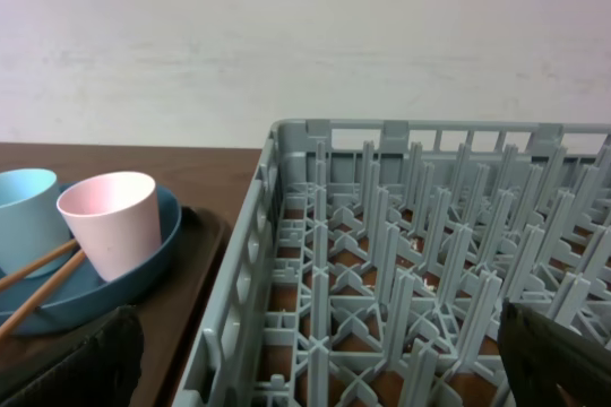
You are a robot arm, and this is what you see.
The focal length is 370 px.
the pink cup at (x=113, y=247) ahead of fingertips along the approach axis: 18.4 cm
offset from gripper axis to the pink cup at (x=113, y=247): 16.4 cm to the left; 8.7 cm down
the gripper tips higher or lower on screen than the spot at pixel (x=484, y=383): higher
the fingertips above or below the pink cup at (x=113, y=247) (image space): below
